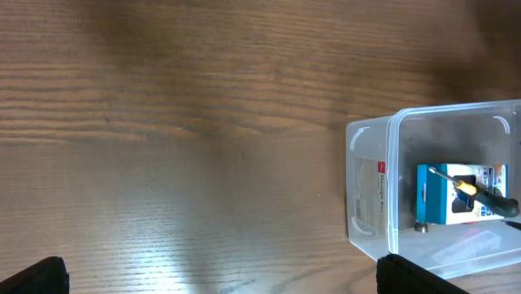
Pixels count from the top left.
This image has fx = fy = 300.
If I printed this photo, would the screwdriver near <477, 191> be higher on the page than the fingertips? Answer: Yes.
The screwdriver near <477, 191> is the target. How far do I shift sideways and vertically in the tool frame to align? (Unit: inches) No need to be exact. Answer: Move 12 in right and 5 in down.
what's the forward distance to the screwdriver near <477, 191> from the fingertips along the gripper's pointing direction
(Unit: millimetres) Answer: Around 255 mm forward.
